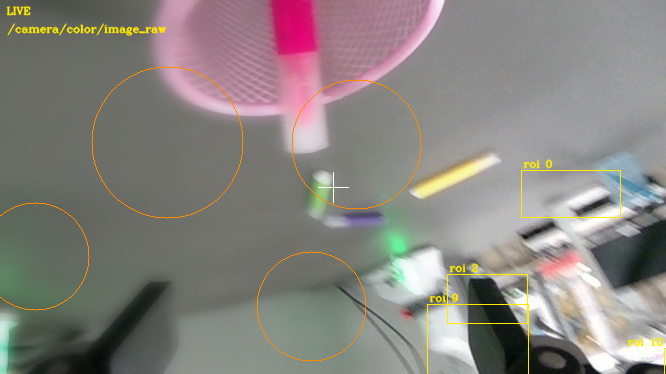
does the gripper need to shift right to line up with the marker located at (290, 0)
no

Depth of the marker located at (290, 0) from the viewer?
The distance from the camera to the marker located at (290, 0) is 16.2 cm.

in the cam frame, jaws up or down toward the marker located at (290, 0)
In the wrist camera frame, the gripper points at the marker located at (290, 0) by going up.

